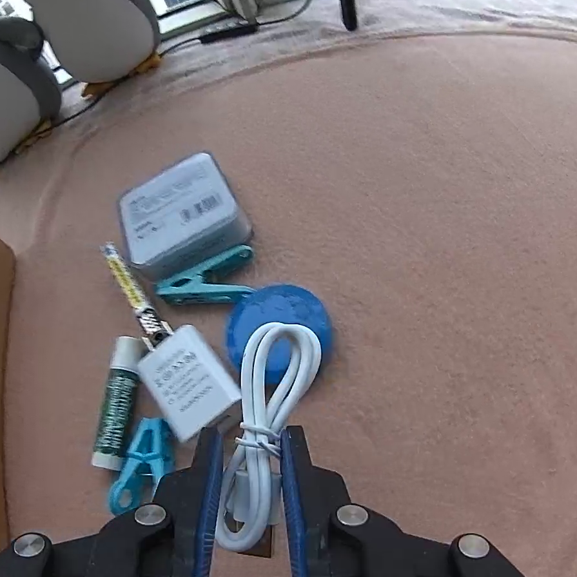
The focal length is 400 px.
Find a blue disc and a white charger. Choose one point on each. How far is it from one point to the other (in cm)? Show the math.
Blue disc: at (282, 303), depth: about 18.6 cm
White charger: at (187, 385), depth: about 17.4 cm
Gap across the image: about 5.6 cm
Depth gap = 18.6 - 17.4 = 1.2 cm
Straight-line distance = sqrt(gap across the image^2 + depth gap^2) = sqrt(5.6^2 + 1.2^2) = 5.7 cm
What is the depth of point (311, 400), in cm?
17.8
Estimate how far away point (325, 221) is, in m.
0.213
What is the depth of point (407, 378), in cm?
16.8
